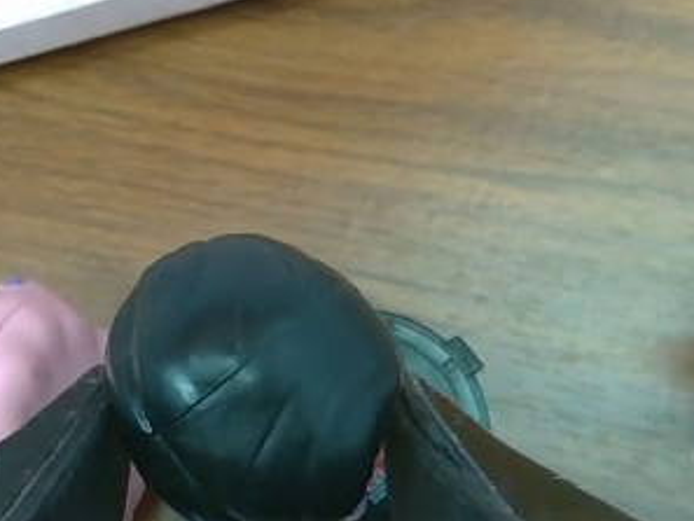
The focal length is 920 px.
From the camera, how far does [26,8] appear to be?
199 mm

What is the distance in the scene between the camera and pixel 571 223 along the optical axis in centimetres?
20.4

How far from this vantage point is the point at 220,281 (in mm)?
117

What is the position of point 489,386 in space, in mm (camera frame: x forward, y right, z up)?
(199, 30, -27)

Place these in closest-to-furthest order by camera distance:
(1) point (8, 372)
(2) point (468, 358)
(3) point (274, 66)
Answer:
(1) point (8, 372)
(2) point (468, 358)
(3) point (274, 66)

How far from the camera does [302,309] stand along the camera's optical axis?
4.54 inches

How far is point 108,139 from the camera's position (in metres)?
0.221

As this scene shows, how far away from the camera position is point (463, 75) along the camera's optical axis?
21.3 cm

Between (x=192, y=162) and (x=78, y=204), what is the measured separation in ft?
0.099

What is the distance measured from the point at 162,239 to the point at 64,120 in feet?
0.134

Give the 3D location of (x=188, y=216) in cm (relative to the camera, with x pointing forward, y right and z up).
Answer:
(21.5, -3.8, 1.0)

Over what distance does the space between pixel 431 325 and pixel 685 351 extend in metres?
0.052

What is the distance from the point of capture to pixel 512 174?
0.681 ft

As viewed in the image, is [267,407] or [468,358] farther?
[468,358]

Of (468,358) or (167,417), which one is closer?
(167,417)

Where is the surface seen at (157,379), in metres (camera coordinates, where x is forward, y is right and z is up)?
(0.112, -0.024, -0.015)

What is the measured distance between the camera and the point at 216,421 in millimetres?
110

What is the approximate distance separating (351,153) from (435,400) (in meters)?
0.098

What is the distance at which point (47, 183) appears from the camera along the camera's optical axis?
0.724 feet

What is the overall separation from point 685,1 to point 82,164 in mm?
144

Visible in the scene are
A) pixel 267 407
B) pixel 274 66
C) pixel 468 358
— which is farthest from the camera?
pixel 274 66

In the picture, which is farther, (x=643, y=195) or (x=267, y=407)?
(x=643, y=195)

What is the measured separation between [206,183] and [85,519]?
0.388ft
